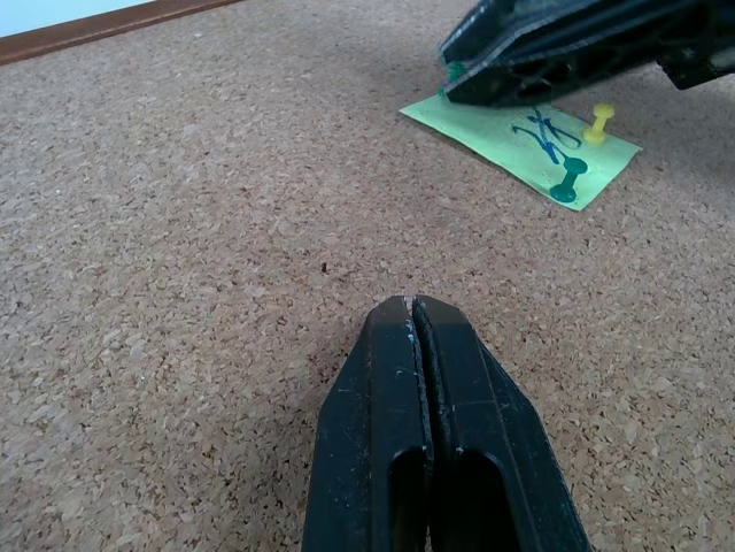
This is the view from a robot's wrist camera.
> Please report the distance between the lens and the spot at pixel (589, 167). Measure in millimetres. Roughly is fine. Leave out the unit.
153
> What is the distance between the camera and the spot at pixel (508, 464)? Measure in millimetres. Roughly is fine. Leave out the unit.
57
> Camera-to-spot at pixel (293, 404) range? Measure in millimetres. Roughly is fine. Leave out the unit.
94
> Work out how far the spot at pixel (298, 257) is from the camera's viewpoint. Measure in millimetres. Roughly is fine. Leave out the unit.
119
